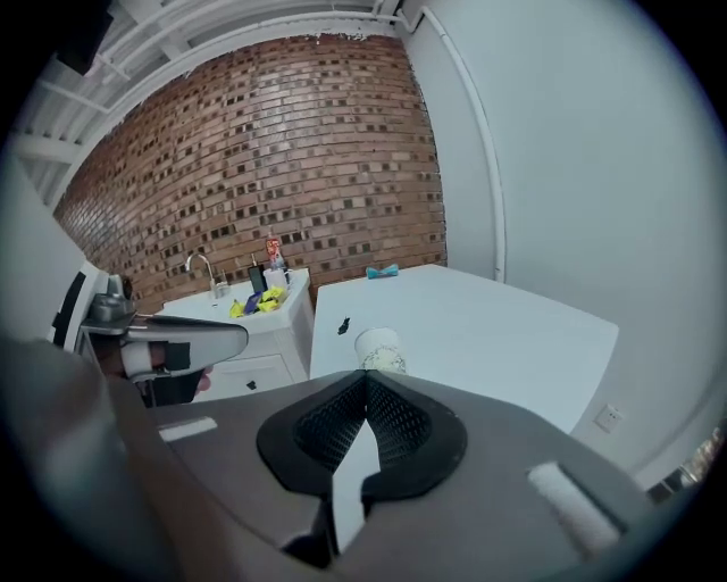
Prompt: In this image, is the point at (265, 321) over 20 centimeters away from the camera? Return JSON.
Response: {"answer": true}

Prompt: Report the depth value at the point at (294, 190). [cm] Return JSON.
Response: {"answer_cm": 75.7}

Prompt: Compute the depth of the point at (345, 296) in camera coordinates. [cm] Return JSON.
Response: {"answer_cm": 60.0}

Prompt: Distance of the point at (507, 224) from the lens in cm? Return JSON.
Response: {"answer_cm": 55.9}

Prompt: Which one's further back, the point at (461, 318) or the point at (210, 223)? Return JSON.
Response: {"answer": "point at (210, 223)"}

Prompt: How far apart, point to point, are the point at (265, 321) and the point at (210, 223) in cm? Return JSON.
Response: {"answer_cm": 77.4}

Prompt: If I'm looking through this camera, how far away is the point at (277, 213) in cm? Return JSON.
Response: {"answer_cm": 77.0}

